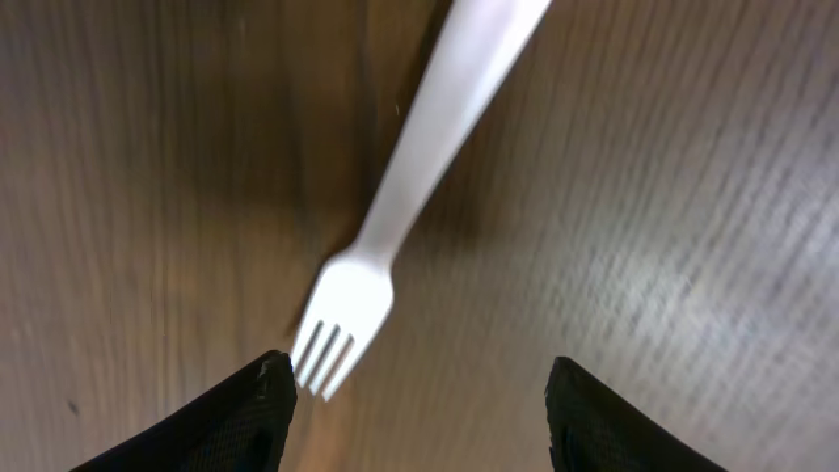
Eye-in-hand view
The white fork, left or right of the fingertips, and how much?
20 millimeters right.
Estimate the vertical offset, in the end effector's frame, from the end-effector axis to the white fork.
75 millimeters up.
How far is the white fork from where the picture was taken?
About 115 millimeters.
